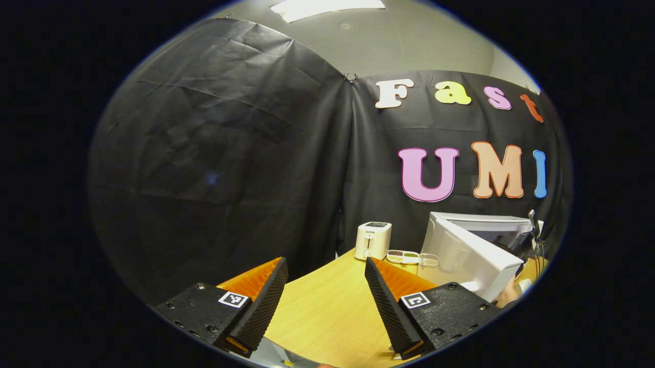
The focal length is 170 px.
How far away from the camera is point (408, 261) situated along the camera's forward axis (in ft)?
1.787

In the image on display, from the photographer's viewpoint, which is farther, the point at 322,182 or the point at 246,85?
the point at 322,182

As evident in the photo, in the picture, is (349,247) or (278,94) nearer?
(278,94)

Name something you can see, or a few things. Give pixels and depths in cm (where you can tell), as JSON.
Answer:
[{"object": "microwave door", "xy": [474, 255]}, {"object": "wood table", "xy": [327, 312], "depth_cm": 26.1}]

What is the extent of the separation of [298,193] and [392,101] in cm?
86.8

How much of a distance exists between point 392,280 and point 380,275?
11mm

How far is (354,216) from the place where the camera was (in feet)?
2.858

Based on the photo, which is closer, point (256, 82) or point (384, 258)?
point (256, 82)

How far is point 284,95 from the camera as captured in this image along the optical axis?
1.837ft

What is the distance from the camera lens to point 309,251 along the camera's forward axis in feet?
2.286

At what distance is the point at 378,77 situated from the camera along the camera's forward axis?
37.00 inches

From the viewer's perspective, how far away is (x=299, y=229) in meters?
0.635

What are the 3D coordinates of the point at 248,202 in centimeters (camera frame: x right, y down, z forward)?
(-24.6, 5.2, 47.1)

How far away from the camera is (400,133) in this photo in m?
0.804

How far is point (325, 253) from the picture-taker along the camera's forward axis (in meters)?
0.798

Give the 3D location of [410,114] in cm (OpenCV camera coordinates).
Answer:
(48.4, -47.9, 77.1)

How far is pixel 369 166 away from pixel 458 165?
492 millimetres

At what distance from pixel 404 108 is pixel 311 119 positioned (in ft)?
1.872
